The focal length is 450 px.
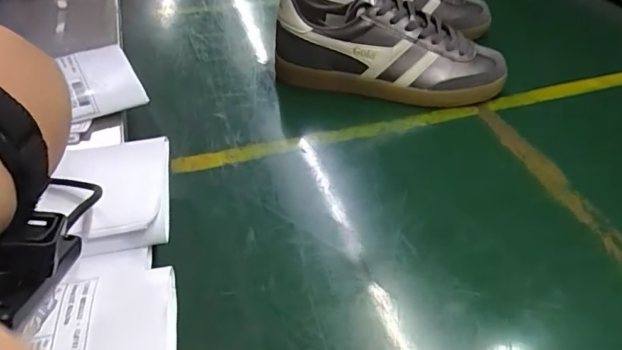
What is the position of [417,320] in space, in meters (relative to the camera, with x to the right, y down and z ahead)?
(0.081, 0.111, 0.334)

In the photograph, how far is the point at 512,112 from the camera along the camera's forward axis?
52.4 cm

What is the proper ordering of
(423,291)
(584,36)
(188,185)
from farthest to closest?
(584,36) > (188,185) > (423,291)

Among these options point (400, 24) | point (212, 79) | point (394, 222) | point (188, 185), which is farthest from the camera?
point (212, 79)

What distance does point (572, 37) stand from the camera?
100.9 cm

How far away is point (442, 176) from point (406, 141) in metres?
0.06

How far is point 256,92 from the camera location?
54.2 cm

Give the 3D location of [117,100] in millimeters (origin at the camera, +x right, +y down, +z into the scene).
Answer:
(-188, -72, 452)

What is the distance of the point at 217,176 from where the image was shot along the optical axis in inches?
17.03

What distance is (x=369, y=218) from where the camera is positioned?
0.39 meters

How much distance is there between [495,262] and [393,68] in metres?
0.25

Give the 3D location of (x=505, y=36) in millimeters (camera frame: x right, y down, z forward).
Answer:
(441, -313, 987)

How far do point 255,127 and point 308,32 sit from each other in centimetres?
12.3

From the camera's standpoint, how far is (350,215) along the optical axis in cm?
39.2

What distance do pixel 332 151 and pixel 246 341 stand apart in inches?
8.51

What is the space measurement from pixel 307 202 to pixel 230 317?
12.3cm

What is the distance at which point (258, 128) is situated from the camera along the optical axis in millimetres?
488

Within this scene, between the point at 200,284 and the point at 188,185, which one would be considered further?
the point at 188,185

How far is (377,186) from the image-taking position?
1.355 ft

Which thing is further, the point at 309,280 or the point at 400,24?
the point at 400,24

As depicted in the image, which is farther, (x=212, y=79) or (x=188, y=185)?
(x=212, y=79)

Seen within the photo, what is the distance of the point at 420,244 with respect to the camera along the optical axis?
369 millimetres

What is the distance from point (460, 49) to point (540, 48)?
26.42 inches
